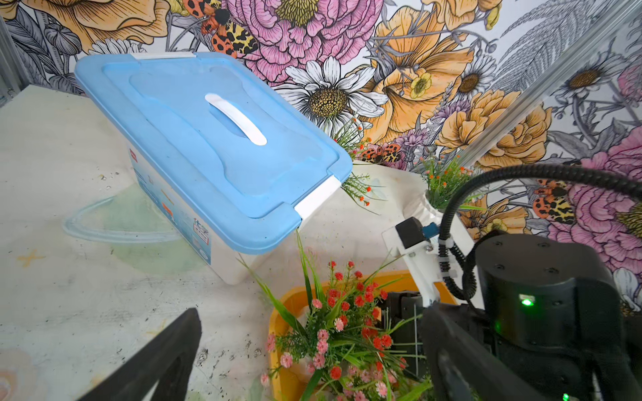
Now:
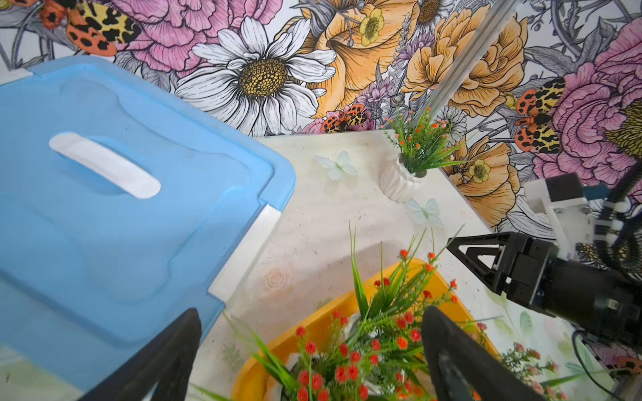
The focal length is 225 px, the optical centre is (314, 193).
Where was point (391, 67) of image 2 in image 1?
[430, 121]
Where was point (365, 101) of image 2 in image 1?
[402, 143]
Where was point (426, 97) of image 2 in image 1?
[455, 154]
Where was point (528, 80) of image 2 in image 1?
[549, 157]
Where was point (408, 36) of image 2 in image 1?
[448, 99]
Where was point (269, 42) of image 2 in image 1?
[340, 77]
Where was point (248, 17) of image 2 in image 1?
[331, 56]
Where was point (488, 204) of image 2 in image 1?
hidden
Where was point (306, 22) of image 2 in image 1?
[372, 70]
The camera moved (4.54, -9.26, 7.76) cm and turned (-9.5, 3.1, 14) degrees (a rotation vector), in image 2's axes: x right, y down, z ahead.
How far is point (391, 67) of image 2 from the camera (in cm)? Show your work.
In image 1: (430, 121)
Lens distortion: small, but non-square pixels can throw off triangulation
Depth by eye ≈ 58.8 cm
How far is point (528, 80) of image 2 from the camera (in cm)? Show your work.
In image 1: (549, 157)
Lens distortion: small, but non-square pixels can throw off triangulation
Depth by eye ≈ 54.5 cm
